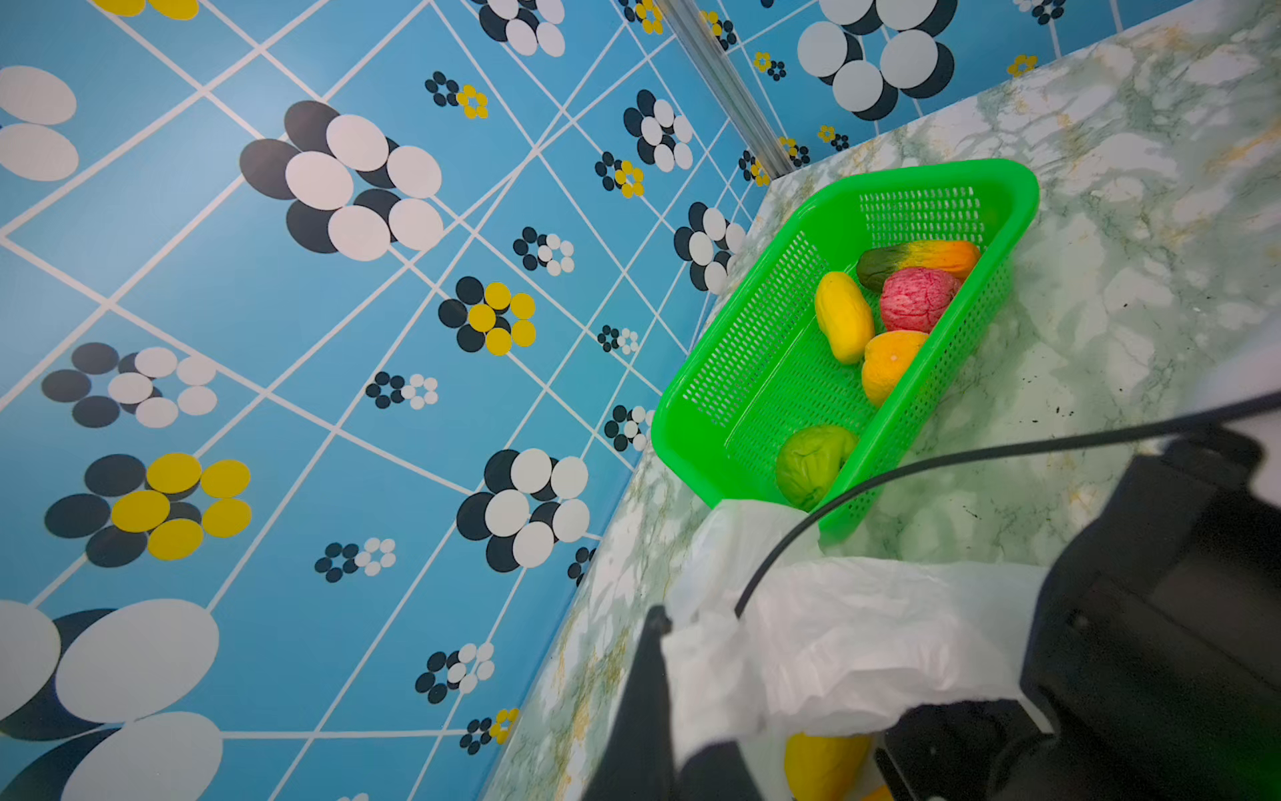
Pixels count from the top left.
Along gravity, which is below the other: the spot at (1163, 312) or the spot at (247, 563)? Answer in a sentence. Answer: Of the spot at (1163, 312) and the spot at (247, 563), the spot at (1163, 312) is lower.
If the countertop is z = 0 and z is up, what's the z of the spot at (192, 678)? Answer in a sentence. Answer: Measured up from the countertop, the spot at (192, 678) is at 12.1in.
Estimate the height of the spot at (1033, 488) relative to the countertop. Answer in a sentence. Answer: The spot at (1033, 488) is 0.0in above the countertop.
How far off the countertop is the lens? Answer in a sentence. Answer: The lens's height over the countertop is 14.9in.
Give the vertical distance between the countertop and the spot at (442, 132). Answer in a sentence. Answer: Measured up from the countertop, the spot at (442, 132) is at 16.9in.
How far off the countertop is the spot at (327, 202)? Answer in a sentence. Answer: Measured up from the countertop, the spot at (327, 202) is at 18.2in.
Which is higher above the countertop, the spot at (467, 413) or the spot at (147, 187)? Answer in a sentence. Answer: Of the spot at (467, 413) and the spot at (147, 187), the spot at (147, 187) is higher.
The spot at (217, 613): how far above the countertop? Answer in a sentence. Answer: The spot at (217, 613) is 12.7in above the countertop.
